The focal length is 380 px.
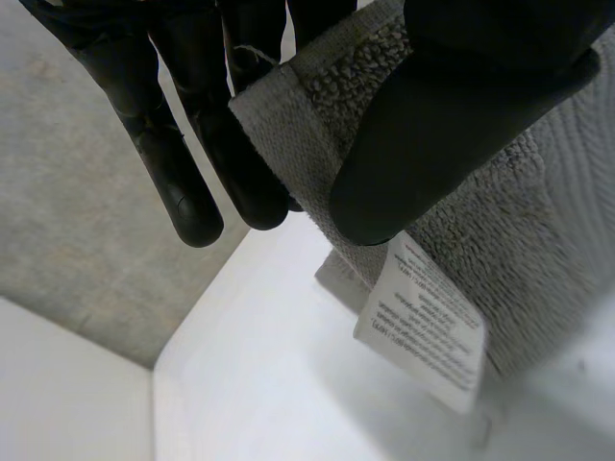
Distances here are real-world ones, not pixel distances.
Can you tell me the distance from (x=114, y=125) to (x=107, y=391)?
1.324ft

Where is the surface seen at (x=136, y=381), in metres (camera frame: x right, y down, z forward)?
(-0.272, 0.235, 0.594)

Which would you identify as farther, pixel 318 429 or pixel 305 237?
pixel 305 237

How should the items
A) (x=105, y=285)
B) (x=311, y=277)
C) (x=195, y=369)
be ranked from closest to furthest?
(x=311, y=277), (x=195, y=369), (x=105, y=285)

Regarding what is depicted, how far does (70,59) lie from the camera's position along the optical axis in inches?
22.33

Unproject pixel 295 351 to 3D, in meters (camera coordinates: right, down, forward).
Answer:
(-0.012, 0.109, 0.351)

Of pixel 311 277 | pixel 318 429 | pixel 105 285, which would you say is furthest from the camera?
pixel 105 285

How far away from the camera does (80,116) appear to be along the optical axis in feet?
1.909

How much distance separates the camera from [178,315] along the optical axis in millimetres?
682

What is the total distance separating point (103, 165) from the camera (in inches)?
23.78

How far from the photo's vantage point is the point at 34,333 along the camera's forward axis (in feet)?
1.754

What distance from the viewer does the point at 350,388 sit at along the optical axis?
0.269 meters

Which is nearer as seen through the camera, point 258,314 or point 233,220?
point 258,314

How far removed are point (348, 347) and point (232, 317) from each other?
0.846 feet

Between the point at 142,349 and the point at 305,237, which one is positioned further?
the point at 142,349

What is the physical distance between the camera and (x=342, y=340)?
30.8 centimetres

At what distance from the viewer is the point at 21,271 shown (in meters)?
0.581

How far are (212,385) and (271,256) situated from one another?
0.187m

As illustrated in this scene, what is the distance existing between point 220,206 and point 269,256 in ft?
0.625

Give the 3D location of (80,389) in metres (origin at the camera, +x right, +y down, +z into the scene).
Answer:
(-0.297, 0.203, 0.487)

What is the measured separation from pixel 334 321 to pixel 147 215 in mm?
441

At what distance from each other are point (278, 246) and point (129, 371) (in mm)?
328

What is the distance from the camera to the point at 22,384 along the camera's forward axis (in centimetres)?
43.1
